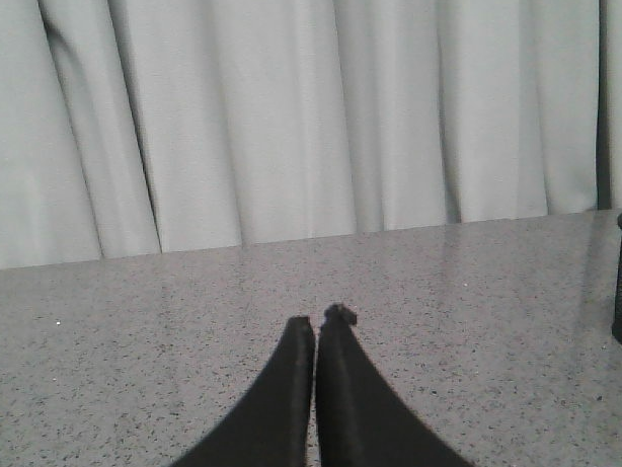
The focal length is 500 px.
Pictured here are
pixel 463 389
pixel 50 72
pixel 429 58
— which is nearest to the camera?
pixel 463 389

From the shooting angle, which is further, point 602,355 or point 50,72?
point 50,72

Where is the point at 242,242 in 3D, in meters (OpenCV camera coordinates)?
(-0.097, 0.013, 0.709)

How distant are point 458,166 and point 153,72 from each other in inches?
16.71

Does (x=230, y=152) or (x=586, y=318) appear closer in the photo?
(x=586, y=318)

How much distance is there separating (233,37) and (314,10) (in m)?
0.11

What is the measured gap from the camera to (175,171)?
2.066ft

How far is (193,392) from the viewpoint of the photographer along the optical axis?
374 millimetres

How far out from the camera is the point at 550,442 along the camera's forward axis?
0.31 metres

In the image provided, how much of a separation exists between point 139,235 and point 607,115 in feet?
2.25

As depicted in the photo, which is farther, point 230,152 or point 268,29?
point 230,152

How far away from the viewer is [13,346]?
454 millimetres

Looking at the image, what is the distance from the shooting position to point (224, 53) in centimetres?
63.2

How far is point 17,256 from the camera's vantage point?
64.1 cm

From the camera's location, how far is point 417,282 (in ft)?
1.74

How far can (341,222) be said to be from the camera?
691mm

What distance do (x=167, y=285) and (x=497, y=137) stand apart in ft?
1.55

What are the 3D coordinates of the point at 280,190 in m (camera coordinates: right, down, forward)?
(-0.042, -0.059, 0.684)

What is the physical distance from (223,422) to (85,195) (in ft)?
2.05

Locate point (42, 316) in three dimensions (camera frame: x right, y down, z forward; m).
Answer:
(-0.266, 0.082, 0.507)

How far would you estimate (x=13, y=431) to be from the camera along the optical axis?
0.35 meters

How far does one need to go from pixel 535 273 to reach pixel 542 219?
0.20 meters

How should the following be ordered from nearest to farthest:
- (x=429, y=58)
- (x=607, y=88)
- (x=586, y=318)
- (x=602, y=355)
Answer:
(x=602, y=355) < (x=586, y=318) < (x=429, y=58) < (x=607, y=88)
